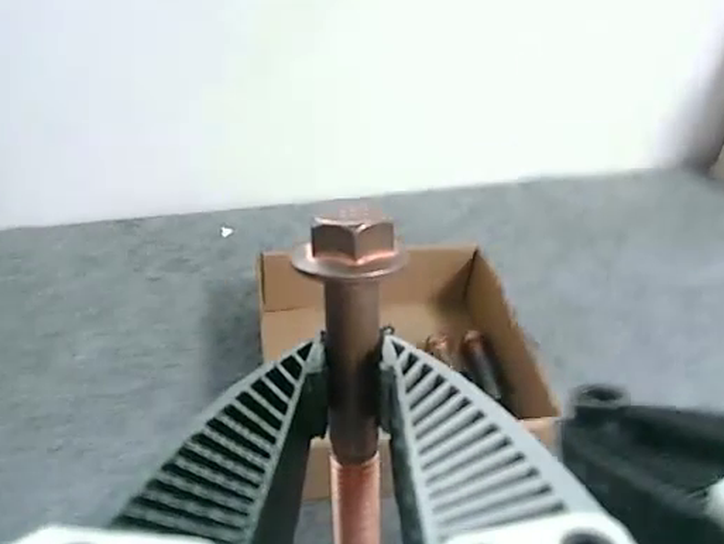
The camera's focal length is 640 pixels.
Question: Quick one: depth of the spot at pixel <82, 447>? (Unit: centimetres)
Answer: 35.5 centimetres

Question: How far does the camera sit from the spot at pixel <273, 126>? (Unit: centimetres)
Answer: 50.2 centimetres

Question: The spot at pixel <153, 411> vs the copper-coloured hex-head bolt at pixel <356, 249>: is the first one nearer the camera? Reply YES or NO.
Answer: NO

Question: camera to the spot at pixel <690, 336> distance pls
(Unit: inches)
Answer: 18.3 inches

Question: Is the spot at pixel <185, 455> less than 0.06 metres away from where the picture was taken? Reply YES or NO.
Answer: NO

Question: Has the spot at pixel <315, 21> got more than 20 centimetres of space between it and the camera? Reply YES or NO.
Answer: YES

